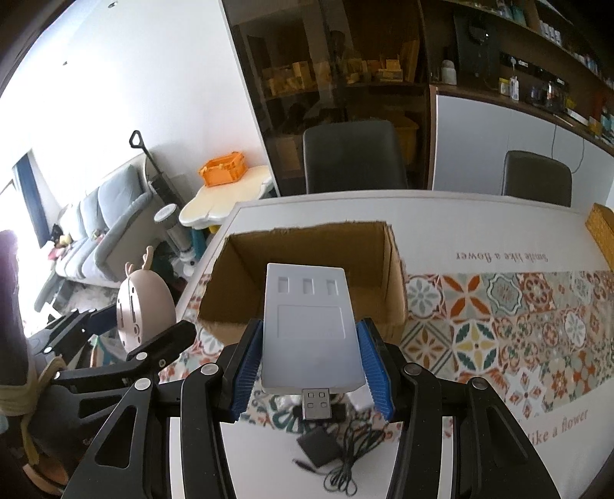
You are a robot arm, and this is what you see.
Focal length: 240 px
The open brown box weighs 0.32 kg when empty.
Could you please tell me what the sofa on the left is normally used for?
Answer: Sitting and relaxing
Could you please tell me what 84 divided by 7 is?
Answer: 84 divided by 7 is 12.
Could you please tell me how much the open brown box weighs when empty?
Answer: 0.32 kg
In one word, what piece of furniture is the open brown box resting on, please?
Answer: Table
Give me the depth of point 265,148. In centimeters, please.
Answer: 110.9
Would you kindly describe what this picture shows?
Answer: A gripper with blue-lined fingers holds a flat white device with a USB plug above a table with a patterned runner, an open brown box and a black cable, in a room with chairs and a sofa.
